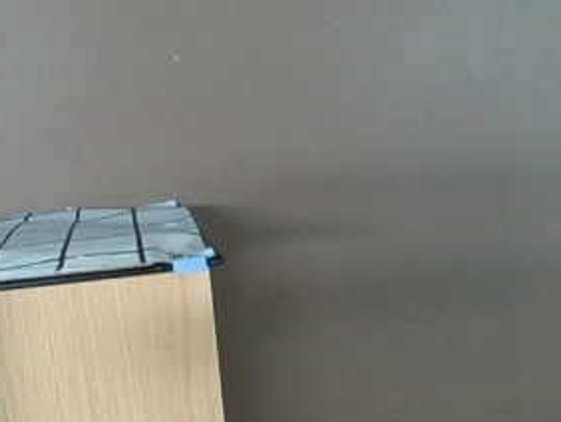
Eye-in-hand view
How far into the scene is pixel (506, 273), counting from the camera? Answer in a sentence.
The estimated depth of pixel (506, 273) from the camera is 609 millimetres.
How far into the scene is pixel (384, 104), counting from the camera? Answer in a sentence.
The estimated depth of pixel (384, 104) from the camera is 578 millimetres.
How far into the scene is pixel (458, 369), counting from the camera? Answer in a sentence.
The estimated depth of pixel (458, 369) from the camera is 611 millimetres.
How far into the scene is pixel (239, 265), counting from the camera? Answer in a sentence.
The estimated depth of pixel (239, 265) from the camera is 572 millimetres.
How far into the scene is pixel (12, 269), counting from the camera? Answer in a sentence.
The estimated depth of pixel (12, 269) from the camera is 366 millimetres.
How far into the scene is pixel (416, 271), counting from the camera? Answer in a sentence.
The estimated depth of pixel (416, 271) from the camera is 596 millimetres.
